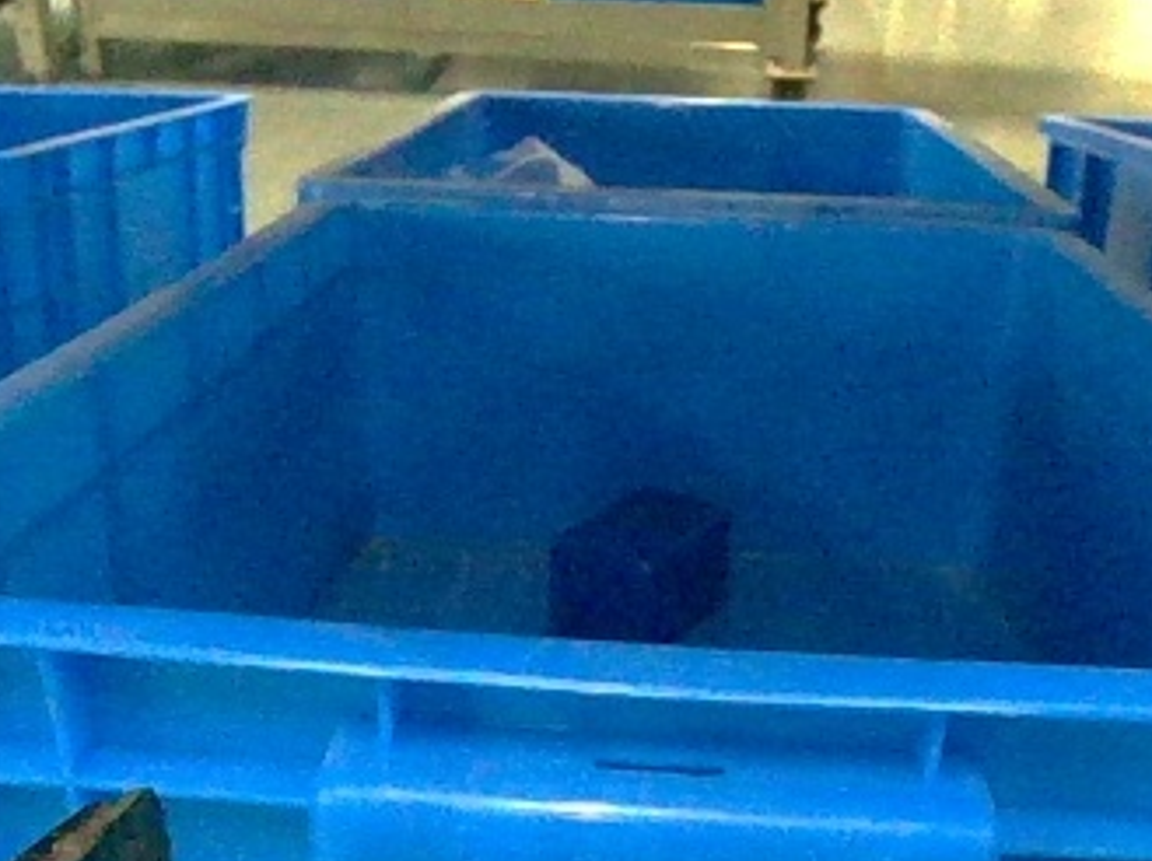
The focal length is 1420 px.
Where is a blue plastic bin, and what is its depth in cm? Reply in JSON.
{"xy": [653, 155], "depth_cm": 99.4}
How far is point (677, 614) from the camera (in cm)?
55.5
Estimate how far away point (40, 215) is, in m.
0.722
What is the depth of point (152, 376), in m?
0.393
